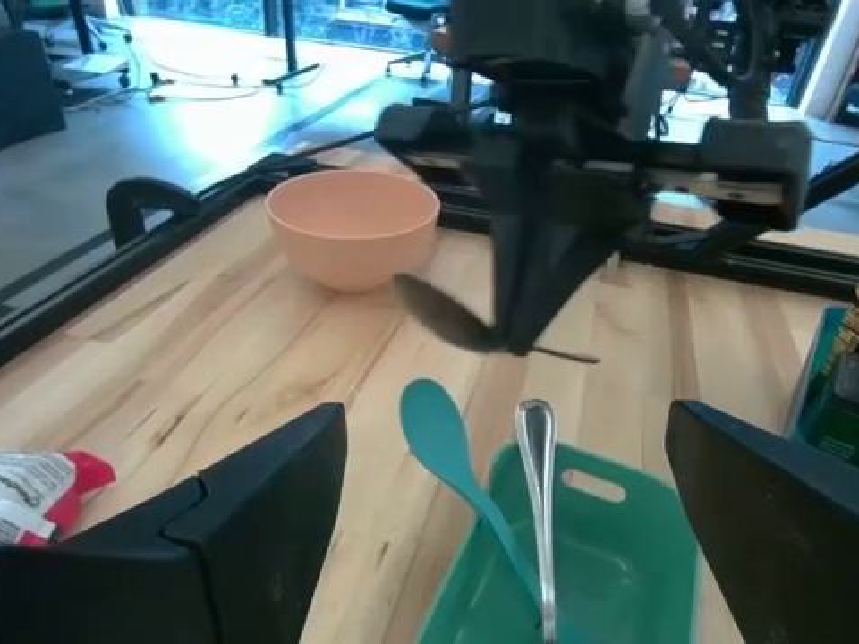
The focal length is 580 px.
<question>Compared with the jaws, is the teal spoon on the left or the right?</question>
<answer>left</answer>
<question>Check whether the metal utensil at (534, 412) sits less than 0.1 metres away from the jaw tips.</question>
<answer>nope</answer>
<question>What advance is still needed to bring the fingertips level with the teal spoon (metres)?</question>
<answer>0.174 metres</answer>
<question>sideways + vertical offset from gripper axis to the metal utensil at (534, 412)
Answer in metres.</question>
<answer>0.027 metres to the right; 0.094 metres down</answer>
